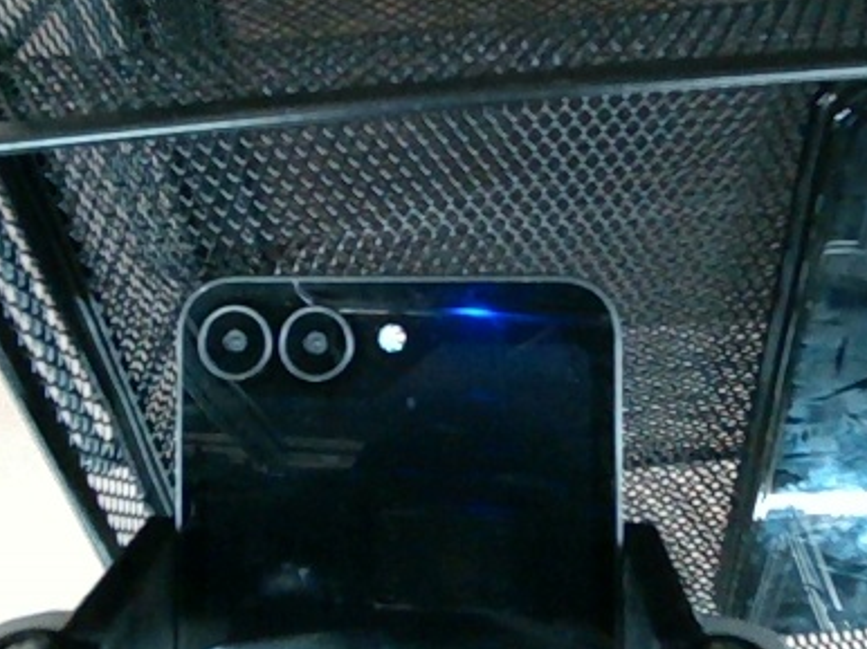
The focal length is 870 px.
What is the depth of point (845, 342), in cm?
16.7
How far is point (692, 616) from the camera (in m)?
0.121
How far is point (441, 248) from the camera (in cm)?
16.8
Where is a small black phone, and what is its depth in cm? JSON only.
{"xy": [398, 448], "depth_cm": 14.3}
